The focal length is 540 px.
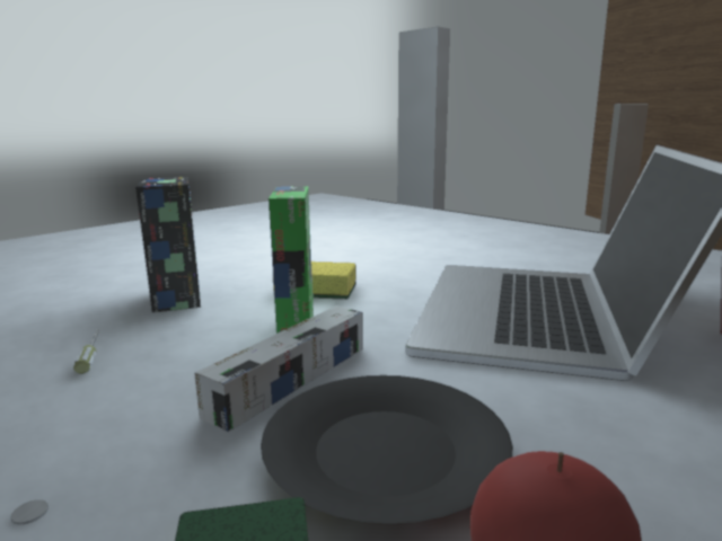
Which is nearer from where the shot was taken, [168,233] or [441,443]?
[441,443]

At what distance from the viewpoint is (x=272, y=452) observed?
15.27 inches

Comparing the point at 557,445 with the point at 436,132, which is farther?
the point at 436,132

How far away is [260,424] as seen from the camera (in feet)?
1.483

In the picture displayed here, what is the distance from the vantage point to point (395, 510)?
0.335 meters

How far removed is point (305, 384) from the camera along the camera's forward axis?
1.688 ft

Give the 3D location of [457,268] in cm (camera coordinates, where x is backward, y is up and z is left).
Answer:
(-84.5, 0.3, -15.1)

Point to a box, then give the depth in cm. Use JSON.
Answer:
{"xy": [276, 366], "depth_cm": 47.7}

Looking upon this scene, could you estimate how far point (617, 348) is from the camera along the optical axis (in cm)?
55.8

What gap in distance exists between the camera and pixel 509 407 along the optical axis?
47.3cm

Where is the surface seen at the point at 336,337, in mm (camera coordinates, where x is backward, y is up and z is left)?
(-545, -68, 25)

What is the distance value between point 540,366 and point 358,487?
0.250 meters

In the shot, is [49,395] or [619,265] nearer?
[49,395]

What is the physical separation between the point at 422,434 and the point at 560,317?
295mm

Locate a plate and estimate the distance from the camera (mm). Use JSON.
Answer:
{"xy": [385, 448], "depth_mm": 412}

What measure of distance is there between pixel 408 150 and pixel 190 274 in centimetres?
175.4

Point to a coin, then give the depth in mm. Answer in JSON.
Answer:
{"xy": [29, 512], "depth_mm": 352}

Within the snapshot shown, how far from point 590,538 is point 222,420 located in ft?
0.961

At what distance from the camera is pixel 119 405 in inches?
19.06

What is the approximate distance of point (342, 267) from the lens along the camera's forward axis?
77.6 cm
